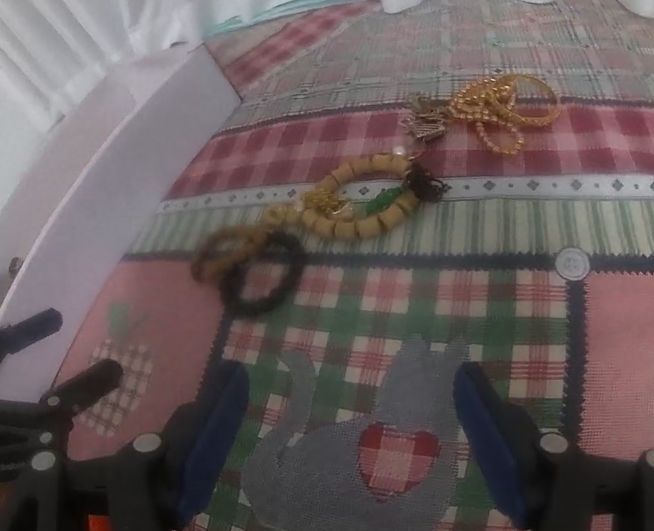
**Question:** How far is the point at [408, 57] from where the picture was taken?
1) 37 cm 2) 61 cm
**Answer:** 1

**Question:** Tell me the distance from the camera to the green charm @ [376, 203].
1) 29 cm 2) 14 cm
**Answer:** 1

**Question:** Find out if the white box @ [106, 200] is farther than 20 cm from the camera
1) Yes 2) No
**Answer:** 1

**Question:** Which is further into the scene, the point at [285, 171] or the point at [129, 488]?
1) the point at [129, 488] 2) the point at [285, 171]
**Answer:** 2

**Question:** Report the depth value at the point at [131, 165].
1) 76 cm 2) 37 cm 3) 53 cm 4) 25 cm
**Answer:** 2

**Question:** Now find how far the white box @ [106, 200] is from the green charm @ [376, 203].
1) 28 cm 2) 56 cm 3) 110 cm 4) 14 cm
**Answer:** 1

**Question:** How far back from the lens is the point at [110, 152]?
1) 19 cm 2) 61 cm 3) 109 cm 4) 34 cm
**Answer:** 4

